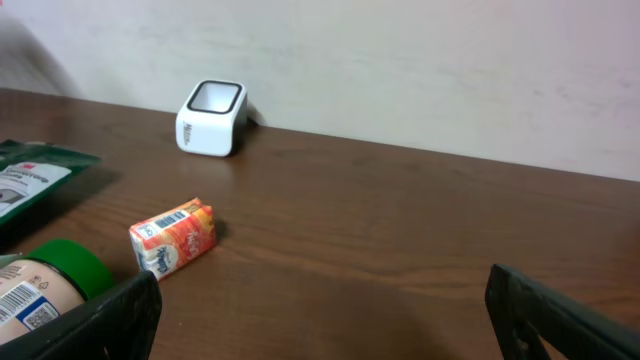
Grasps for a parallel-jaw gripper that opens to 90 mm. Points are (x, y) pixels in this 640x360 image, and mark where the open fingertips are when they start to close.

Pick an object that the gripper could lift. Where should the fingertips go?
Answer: [[130, 267], [216, 222]]

